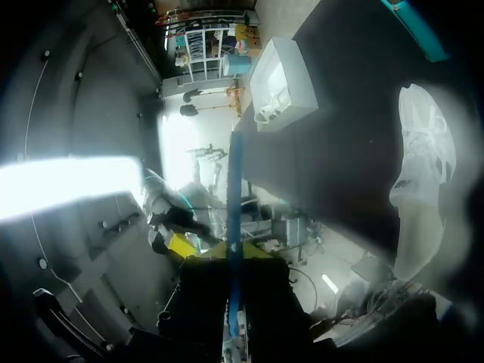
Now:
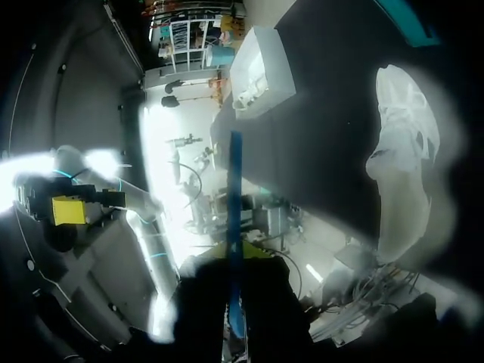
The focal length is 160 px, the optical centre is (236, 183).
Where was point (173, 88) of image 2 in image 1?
[191, 97]
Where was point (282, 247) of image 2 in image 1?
[299, 258]
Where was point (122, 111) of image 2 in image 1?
[140, 119]
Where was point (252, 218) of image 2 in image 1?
[271, 228]
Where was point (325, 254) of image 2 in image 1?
[342, 265]
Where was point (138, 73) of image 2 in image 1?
[155, 82]
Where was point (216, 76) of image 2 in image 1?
[234, 85]
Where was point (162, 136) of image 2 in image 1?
[181, 145]
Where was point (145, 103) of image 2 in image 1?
[164, 112]
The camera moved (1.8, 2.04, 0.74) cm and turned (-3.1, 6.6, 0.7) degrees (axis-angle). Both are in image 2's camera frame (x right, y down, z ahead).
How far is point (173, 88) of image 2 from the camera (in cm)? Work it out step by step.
Same point in image 1: (191, 97)
Lens distortion: too large to triangulate
Estimated depth ≈ 401.8 cm
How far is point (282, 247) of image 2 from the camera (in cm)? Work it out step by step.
Same point in image 1: (299, 258)
Lens distortion: too large to triangulate
Estimated depth ≈ 233.8 cm
